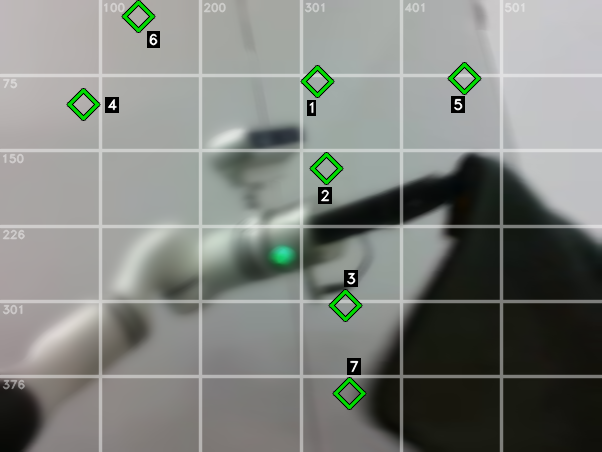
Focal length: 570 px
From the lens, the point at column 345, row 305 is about 81.8 centimeters away.
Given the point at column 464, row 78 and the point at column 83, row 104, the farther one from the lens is the point at column 464, row 78.
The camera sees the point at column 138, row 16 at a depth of 86.1 centimeters.
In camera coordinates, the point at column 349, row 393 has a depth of 77.7 centimeters.
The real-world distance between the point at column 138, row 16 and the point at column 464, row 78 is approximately 53.2 centimeters.
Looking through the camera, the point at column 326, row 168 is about 86.7 centimeters away.
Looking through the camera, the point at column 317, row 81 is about 90.2 centimeters away.
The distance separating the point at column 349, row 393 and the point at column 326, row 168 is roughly 33.0 centimeters.
